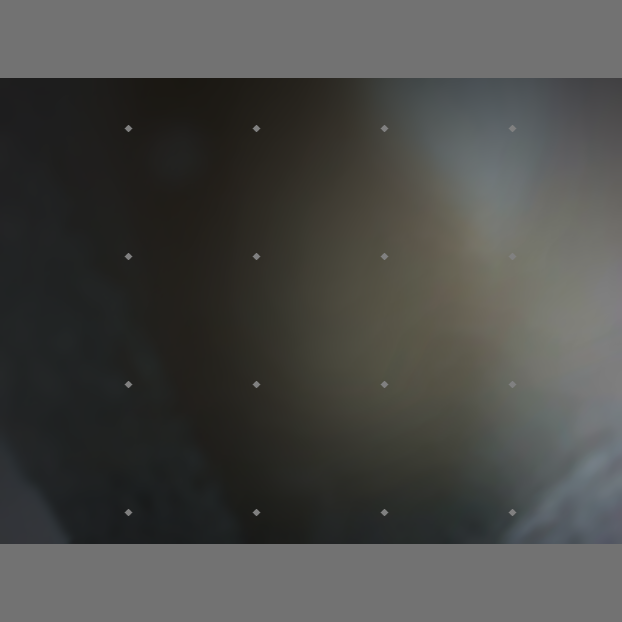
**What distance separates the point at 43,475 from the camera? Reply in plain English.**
About 7.3 cm from the camera.

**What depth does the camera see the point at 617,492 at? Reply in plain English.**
6.9 cm from the camera.

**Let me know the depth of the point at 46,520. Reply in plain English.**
Its depth is about 7.3 cm.

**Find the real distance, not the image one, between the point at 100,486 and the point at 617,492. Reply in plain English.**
Around 6.2 cm, point to point.

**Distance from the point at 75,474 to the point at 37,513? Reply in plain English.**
It comes to 0.6 cm.

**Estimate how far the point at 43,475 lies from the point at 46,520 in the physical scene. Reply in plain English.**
Somewhere around 0.5 cm.

